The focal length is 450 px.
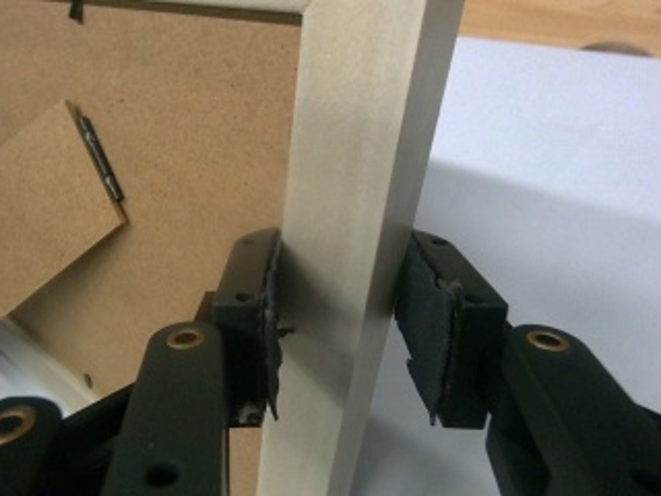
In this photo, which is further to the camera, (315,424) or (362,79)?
(315,424)

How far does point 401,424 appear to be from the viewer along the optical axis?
182 mm

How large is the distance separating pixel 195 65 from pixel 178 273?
68 millimetres

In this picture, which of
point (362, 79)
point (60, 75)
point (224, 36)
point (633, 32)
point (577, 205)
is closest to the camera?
point (362, 79)

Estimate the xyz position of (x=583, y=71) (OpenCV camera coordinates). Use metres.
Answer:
(0.141, -0.099, 0.263)

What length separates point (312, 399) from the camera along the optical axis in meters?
0.10

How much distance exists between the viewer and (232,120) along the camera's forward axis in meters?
0.10

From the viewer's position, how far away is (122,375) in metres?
0.19

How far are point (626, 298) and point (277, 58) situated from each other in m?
0.17

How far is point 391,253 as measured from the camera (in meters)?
0.09

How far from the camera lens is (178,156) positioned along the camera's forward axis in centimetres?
12.4

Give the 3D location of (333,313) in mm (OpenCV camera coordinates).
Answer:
(0, 13, 91)

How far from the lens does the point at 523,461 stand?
6.7 cm

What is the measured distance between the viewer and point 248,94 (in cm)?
9.8

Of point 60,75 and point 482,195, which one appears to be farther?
point 482,195

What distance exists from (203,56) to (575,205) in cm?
18.5

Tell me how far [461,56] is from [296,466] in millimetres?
269

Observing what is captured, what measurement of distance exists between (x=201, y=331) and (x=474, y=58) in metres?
0.28

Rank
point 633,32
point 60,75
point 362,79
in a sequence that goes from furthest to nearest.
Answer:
point 633,32 → point 60,75 → point 362,79

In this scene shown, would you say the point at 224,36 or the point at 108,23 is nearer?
the point at 224,36

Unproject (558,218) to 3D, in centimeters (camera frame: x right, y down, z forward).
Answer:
(10.5, -1.4, 21.7)

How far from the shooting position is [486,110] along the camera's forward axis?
263 millimetres

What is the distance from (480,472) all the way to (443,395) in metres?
0.11
